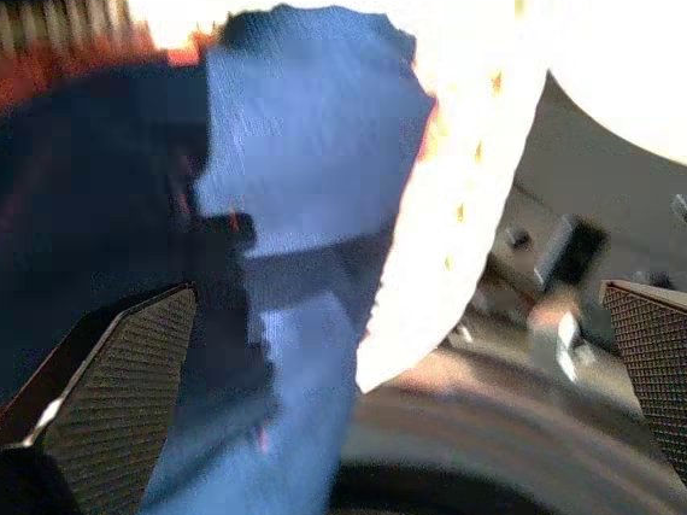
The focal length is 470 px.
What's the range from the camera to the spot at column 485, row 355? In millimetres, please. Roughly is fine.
Somewhere near 196 millimetres.

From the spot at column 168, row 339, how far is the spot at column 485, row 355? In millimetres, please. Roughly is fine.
My estimate is 140 millimetres.

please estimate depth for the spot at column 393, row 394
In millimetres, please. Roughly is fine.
Approximately 199 millimetres.

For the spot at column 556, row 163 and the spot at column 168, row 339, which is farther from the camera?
The spot at column 556, row 163 is farther.

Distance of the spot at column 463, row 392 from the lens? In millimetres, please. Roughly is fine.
The camera is 190 millimetres from the spot at column 463, row 392.

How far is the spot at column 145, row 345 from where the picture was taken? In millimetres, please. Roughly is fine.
Depth: 85 millimetres.

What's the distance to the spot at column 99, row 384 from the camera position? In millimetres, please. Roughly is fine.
The spot at column 99, row 384 sits about 71 millimetres away.

